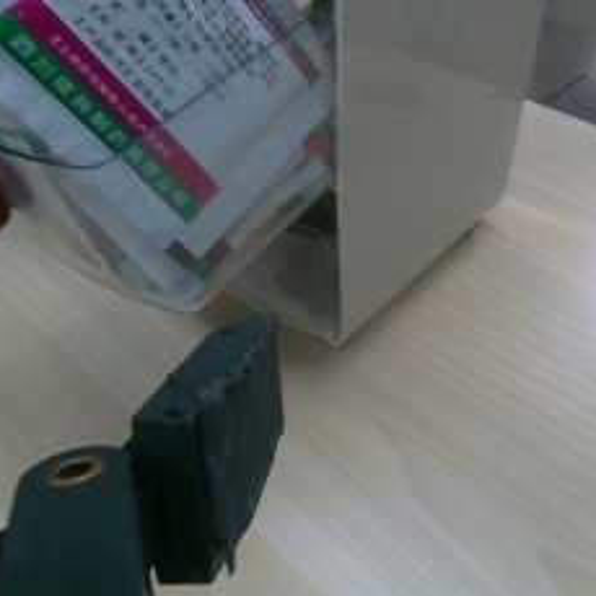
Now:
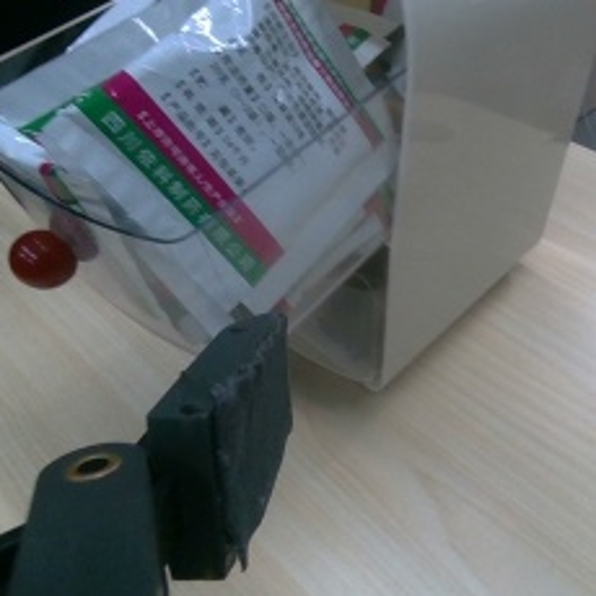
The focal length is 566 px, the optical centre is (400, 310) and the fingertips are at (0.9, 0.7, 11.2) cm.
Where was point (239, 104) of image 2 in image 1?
[159, 32]
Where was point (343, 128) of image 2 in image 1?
[274, 61]
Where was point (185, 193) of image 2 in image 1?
[108, 124]
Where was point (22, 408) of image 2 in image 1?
out of view
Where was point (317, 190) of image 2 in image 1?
[250, 125]
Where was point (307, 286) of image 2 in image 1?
[248, 228]
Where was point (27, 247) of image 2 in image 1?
out of view
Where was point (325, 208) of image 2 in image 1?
[260, 145]
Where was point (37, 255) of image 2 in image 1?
out of view
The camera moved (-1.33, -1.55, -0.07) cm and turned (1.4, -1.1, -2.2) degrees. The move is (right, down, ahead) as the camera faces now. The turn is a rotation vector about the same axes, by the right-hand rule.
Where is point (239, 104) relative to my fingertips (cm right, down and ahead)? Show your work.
Match in image 1: (159, 32)
Lens distortion: small
Corrected for the turn = (159, 32) rotated by (-1.4, 1.1, 2.2) degrees = (185, 42)
Shift in y = 42 - 104 = -62 px
Pixels from centre = 42 - 310 = -268 px
Depth = (focal length * move down - pixels from centre * move ahead) / shift = (566 * (-1.55) - (-268) * (-0.07)) / (-62) = (-877.3 - 18.76) / (-62) = -896.06 / (-62) = 14.5 cm
Right of the camera = (x - centre x) * depth / focal length = (239 - 400) * 14.5 / 566 = -4.1 cm
Down from the camera = (y - centre y) * depth / focal length = (104 - 310) * 14.5 / 566 = -5.3 cm
Offset = (right, down, depth) - fingertips = (-4.1, -5.3, 14.5) - (0.9, 0.7, 11.2) = (-5.0, -6.0, 3.3) cm
Between the fingers? no
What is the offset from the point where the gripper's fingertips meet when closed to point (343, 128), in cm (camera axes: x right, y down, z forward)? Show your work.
Match in image 1: (274, 61)
Lens distortion: small
Corrected for the turn = (274, 61) rotated by (-1.4, 1.1, 2.2) degrees = (296, 74)
Shift in y = 74 - 128 = -54 px
Pixels from centre = 74 - 310 = -236 px
Depth = (focal length * move down - pixels from centre * move ahead) / shift = (566 * (-1.55) - (-236) * (-0.07)) / (-54) = (-877.3 - 16.52) / (-54) = -893.82 / (-54) = 16.6 cm
Right of the camera = (x - centre x) * depth / focal length = (343 - 400) * 16.6 / 566 = -1.7 cm
Down from the camera = (y - centre y) * depth / focal length = (128 - 310) * 16.6 / 566 = -5.3 cm
Offset = (right, down, depth) - fingertips = (-1.7, -5.3, 16.6) - (0.9, 0.7, 11.2) = (-2.6, -6.0, 5.4) cm
Between the fingers? no
